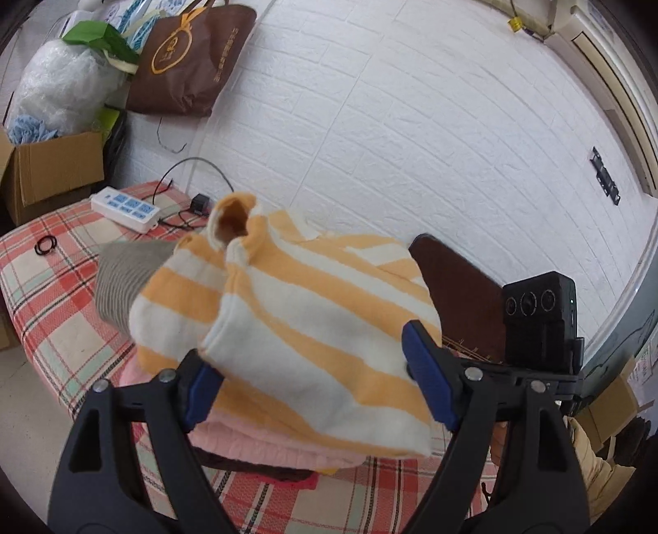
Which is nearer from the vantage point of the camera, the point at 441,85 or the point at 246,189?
the point at 441,85

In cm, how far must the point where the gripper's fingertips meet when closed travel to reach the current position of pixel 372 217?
53.5

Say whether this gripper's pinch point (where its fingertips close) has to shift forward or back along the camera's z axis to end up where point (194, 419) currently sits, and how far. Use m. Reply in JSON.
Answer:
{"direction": "back", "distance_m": 0.070}

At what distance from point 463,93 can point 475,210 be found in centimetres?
31.4

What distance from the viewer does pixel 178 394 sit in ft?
0.214

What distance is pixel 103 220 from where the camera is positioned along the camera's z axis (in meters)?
0.416

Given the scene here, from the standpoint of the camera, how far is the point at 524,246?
564 mm

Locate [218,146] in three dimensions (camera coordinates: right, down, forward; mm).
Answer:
(-284, -321, 619)

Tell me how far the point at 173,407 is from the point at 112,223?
0.579 metres

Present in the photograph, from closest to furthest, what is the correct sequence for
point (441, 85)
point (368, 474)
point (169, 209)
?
1. point (368, 474)
2. point (441, 85)
3. point (169, 209)

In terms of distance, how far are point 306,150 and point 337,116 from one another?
116 millimetres

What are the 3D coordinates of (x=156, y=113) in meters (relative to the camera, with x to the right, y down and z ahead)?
(-0.463, -0.414, 0.513)

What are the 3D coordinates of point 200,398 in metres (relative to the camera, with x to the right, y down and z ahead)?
(-0.040, 0.047, 0.069)

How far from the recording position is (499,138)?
0.477 metres

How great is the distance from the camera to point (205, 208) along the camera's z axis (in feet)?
2.214

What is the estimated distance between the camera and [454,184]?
1.817 ft

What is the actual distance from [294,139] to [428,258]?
1.504ft

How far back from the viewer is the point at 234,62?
1.531 ft

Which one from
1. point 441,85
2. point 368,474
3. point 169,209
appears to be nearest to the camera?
point 368,474

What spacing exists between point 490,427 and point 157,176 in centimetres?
93.0

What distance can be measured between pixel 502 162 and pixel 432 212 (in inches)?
10.02

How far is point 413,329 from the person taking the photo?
0.105 metres

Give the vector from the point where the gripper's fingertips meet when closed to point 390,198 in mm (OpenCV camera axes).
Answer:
(175, -189, 471)

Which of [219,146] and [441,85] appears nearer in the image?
[441,85]

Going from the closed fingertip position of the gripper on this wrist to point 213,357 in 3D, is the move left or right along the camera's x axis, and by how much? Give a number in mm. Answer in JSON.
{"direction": "left", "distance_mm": 39}

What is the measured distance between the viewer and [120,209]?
434mm

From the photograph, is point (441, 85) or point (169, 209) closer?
point (441, 85)
